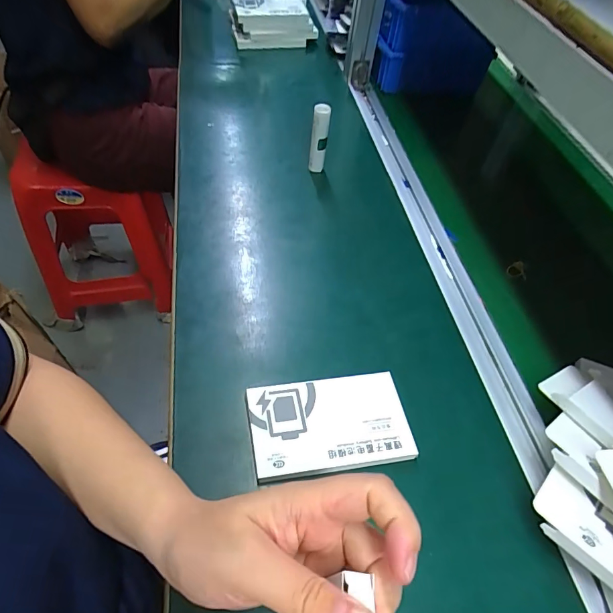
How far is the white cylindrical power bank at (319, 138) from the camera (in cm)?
55.1
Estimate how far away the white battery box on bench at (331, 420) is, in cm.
35.4
